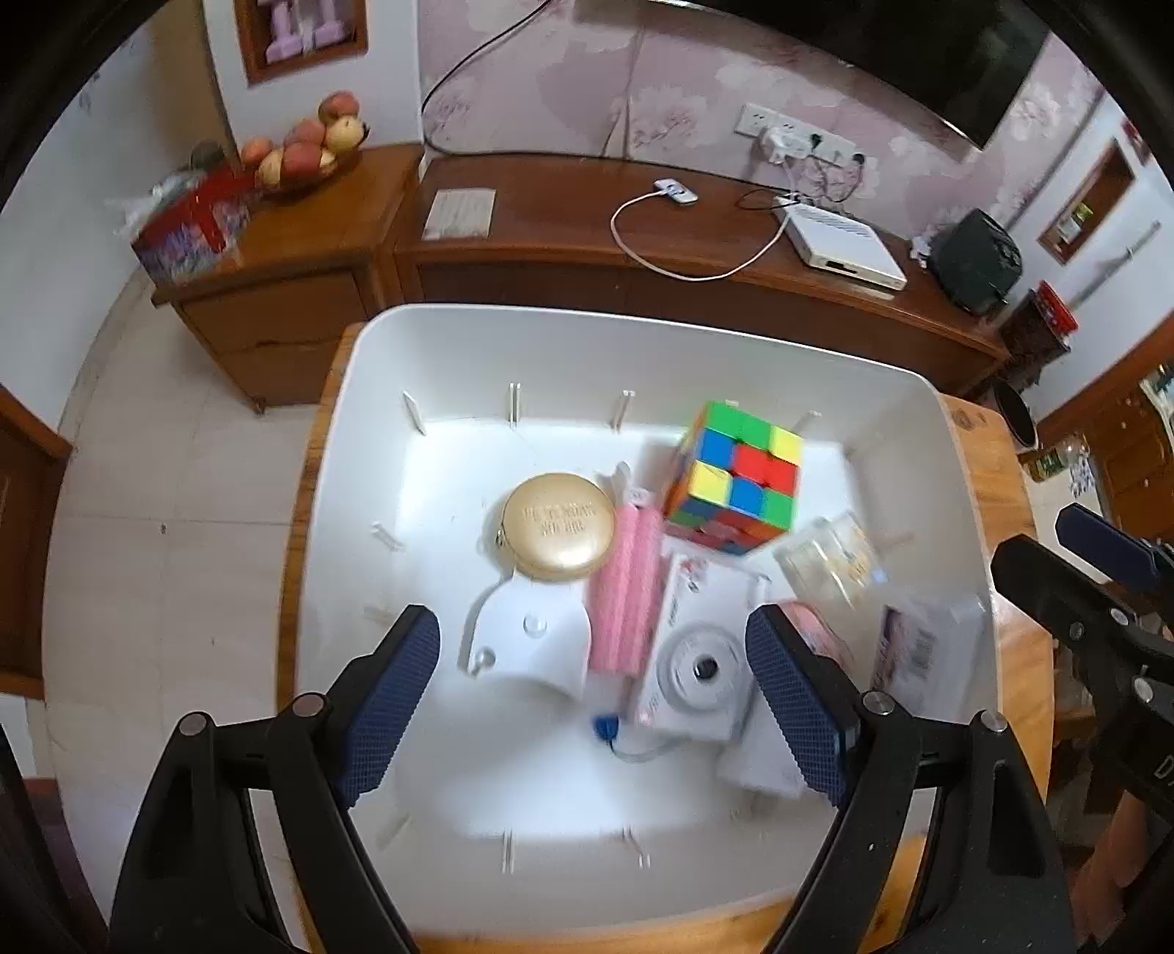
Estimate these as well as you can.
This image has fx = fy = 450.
Does the gold compact measure wider than 90 millimetres?
Answer: No
Is the large white bin seen at (495, 823) down or up from the colour cube seen at (735, 475) as it appears in the image?
Answer: Down
Down or up in the picture: which way must the gold compact go to end up at the large white bin seen at (495, 823)?
Answer: Down
Relative to the colour cube seen at (735, 475), which way is the large white bin seen at (495, 823) in the photo: right or left?
Answer: Left
To get the gold compact over to the colour cube seen at (735, 475), would it have to go right or left in the image?
Answer: Right
